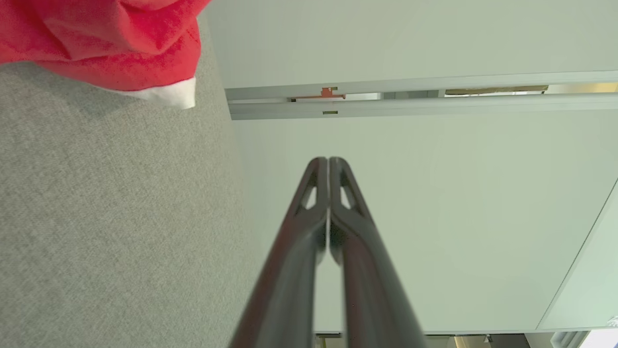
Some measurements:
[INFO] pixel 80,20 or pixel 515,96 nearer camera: Pixel 80,20.
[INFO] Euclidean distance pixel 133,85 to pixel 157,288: 15.9 cm.
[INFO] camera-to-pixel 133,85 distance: 15.8 cm.
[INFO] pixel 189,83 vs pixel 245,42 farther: Pixel 245,42.
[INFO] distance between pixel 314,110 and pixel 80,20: 64.4 cm.
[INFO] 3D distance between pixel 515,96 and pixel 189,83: 73.9 cm.
